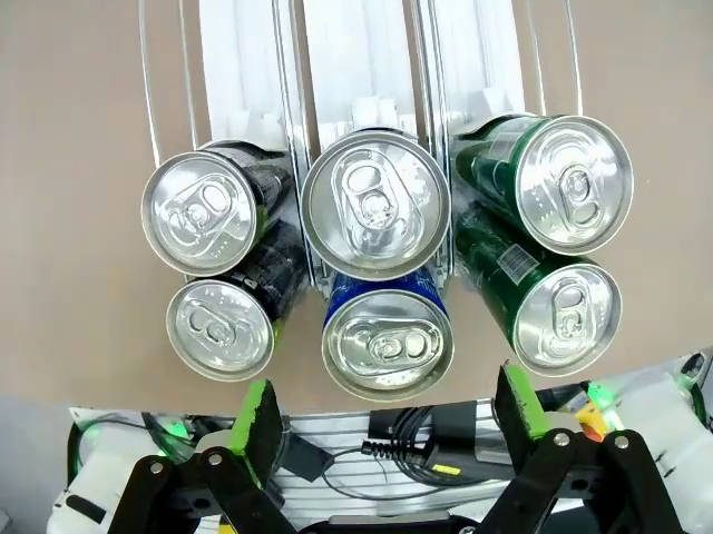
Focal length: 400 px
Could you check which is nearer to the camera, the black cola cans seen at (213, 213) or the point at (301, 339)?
The black cola cans seen at (213, 213).
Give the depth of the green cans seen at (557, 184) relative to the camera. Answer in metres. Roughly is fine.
0.13 m.
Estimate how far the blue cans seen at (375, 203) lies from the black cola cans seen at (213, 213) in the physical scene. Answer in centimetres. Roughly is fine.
My estimate is 7 cm.
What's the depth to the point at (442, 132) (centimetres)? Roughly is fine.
I'd say 25 cm.
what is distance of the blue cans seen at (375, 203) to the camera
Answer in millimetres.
About 134 mm from the camera.
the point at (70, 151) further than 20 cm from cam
yes
